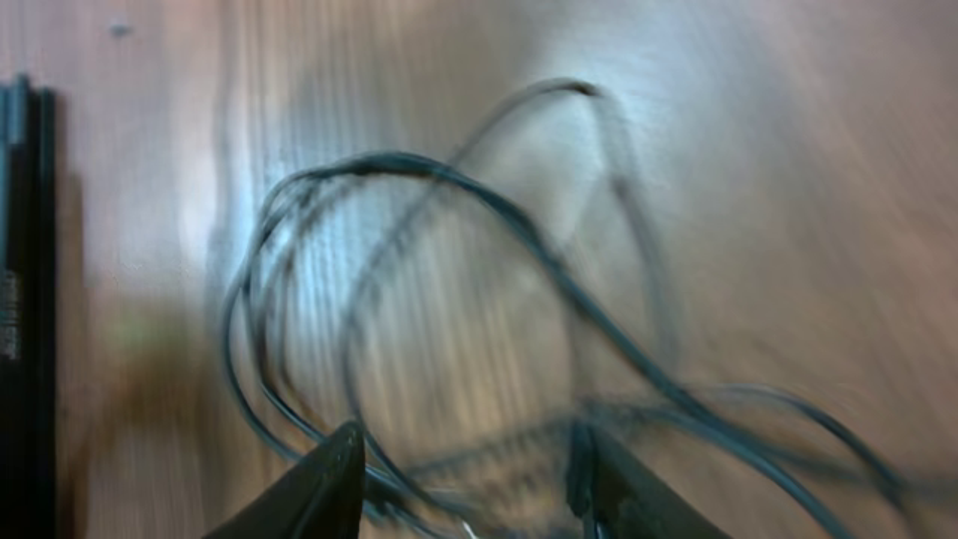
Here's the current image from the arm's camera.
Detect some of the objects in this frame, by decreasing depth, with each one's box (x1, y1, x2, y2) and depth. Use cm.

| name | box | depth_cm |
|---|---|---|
| black cable | [222, 81, 918, 538] | 22.7 |
| black cable | [346, 79, 958, 502] | 19.1 |

